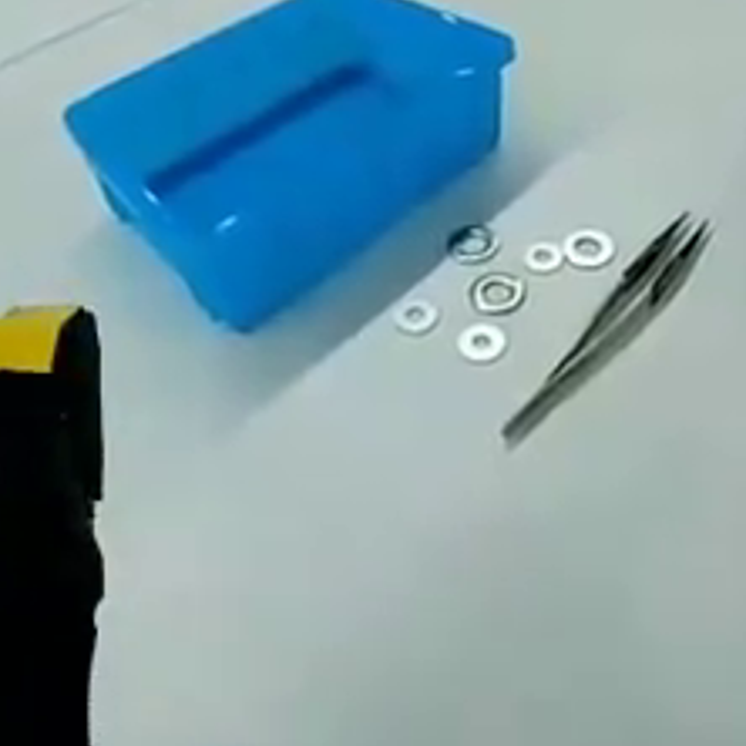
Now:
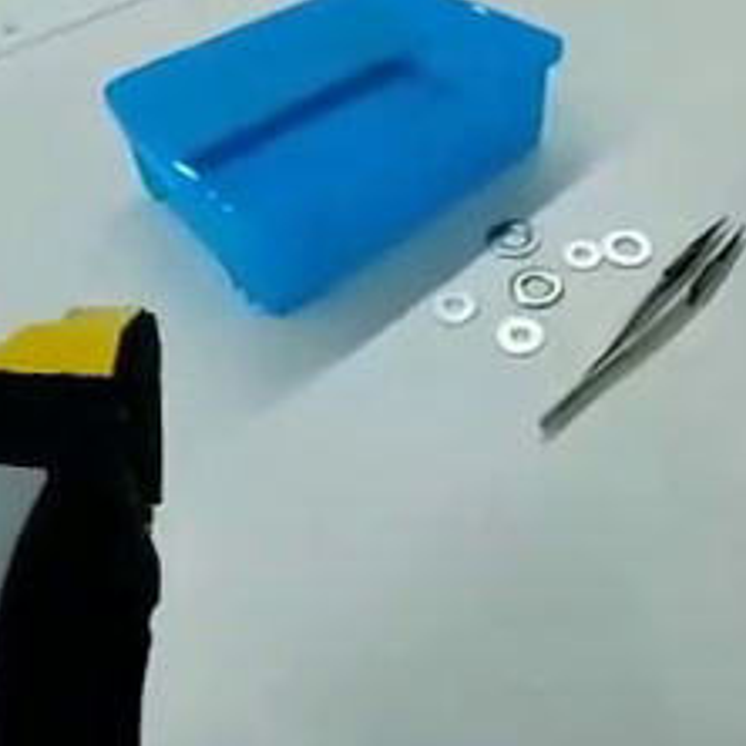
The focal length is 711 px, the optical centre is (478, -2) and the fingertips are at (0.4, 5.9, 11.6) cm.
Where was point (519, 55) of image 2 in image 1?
[472, 57]
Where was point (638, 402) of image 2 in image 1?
[602, 405]
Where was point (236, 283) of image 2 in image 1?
[200, 302]
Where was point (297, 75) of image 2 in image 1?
[253, 89]
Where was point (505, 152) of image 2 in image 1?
[463, 156]
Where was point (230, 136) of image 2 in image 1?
[188, 154]
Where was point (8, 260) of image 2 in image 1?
out of view
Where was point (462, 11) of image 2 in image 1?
[416, 15]
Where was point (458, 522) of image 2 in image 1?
[426, 532]
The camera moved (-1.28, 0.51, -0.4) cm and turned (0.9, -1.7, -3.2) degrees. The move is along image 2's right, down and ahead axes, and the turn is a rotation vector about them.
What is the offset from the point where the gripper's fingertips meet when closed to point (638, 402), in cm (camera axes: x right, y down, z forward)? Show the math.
In image 1: (602, 405)
Lens distortion: too large to triangulate
Depth ≈ 19.6 cm
Right of the camera ≈ 5.1 cm
Down from the camera ≈ 12.9 cm
From the fingertips = (right, down, depth) − fingertips = (5.1, 12.9, 19.6) − (0.4, 5.9, 11.6) = (4.7, 7.0, 8.0) cm
Between the fingers? no
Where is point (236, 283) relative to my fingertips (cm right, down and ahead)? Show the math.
In image 1: (200, 302)
Lens distortion: too large to triangulate
Depth ≈ 23.4 cm
Right of the camera ≈ -8.8 cm
Down from the camera ≈ 10.4 cm
From the fingertips = (right, down, depth) − fingertips = (-8.8, 10.4, 23.4) − (0.4, 5.9, 11.6) = (-9.2, 4.5, 11.8) cm
Between the fingers? no
